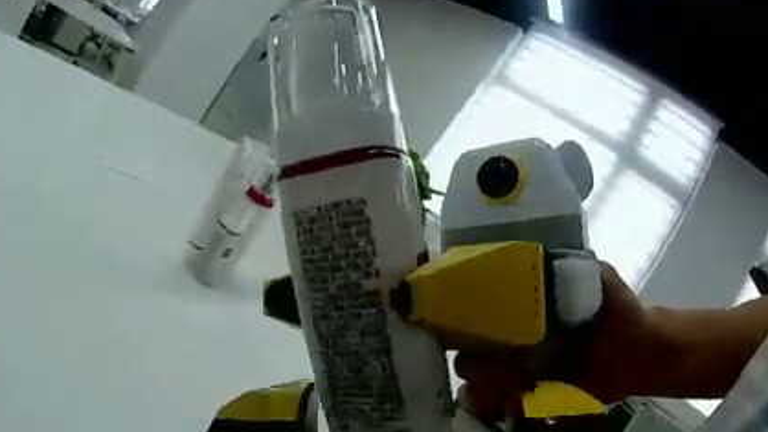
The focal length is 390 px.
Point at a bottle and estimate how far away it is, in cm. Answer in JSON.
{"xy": [353, 219], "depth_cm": 8.0}
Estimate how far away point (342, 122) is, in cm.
8.3
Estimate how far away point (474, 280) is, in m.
0.080
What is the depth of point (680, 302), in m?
2.039
